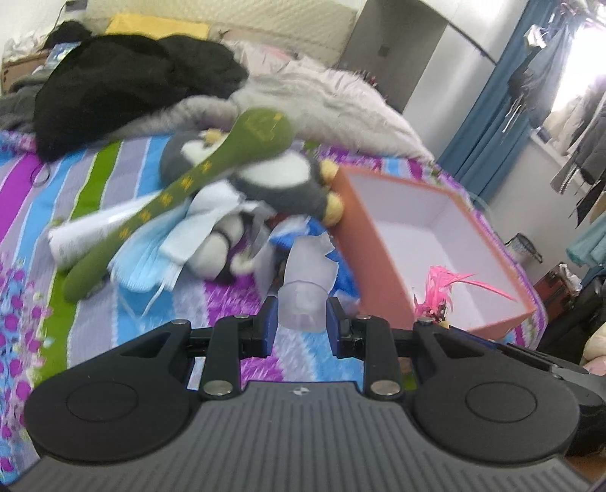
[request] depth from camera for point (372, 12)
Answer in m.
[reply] Roughly 1.537 meters.
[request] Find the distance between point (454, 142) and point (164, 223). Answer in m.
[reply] Roughly 2.546 meters.
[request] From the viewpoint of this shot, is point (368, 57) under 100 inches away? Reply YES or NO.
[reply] YES.
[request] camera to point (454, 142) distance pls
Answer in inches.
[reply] Roughly 86.2 inches.
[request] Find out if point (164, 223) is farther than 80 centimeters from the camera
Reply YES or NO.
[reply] NO.
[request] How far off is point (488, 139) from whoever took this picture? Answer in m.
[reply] Roughly 1.907 meters.
